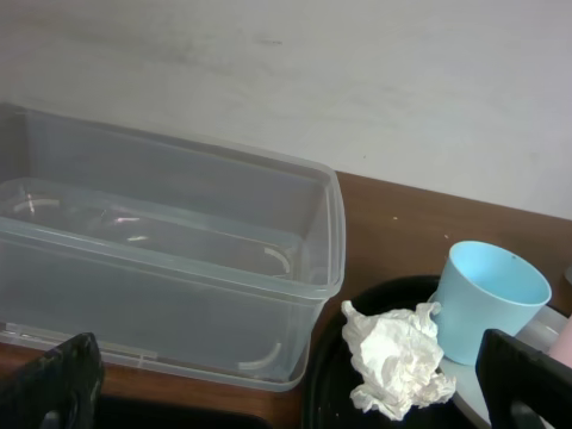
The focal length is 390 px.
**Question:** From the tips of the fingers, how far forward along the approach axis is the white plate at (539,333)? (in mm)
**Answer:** Approximately 220 mm

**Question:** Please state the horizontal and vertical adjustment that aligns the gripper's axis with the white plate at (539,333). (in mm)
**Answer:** Right by 245 mm; down by 200 mm

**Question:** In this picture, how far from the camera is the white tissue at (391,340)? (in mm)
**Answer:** Approximately 277 mm

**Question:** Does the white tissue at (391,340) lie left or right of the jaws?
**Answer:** Right

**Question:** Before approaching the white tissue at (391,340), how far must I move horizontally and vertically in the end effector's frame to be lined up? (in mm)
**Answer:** Right by 71 mm; down by 130 mm

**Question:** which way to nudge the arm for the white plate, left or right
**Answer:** Right

